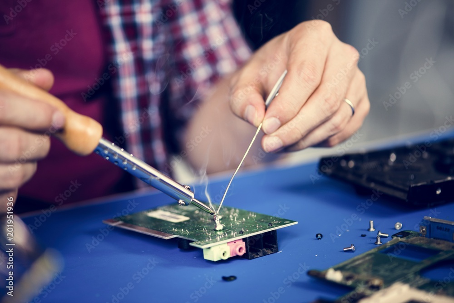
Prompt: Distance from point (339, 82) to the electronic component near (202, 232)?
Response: I'd say 0.157 m.

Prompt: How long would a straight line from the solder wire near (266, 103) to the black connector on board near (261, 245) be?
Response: I get 0.122 m.

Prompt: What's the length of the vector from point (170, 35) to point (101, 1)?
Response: That's roughly 0.089 m.

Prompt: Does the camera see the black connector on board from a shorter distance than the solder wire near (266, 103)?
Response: Yes.

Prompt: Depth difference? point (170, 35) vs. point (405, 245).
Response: 0.275 m.

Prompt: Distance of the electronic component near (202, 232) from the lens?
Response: It's 0.460 m away.

